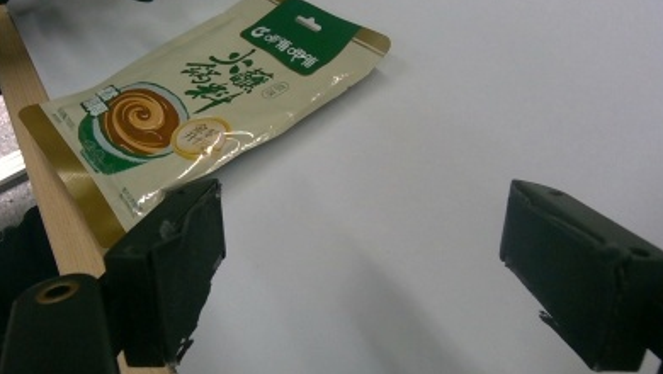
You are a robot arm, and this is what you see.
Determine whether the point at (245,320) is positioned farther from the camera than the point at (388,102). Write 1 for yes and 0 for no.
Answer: 0
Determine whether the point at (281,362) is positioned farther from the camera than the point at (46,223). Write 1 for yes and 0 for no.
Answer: 0
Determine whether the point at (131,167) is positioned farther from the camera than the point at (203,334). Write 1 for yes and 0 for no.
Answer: 1
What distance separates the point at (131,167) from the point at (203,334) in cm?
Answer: 8.9 cm
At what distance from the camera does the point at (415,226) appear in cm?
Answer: 17.1 cm
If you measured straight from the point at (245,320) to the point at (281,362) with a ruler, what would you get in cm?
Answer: 2.2 cm
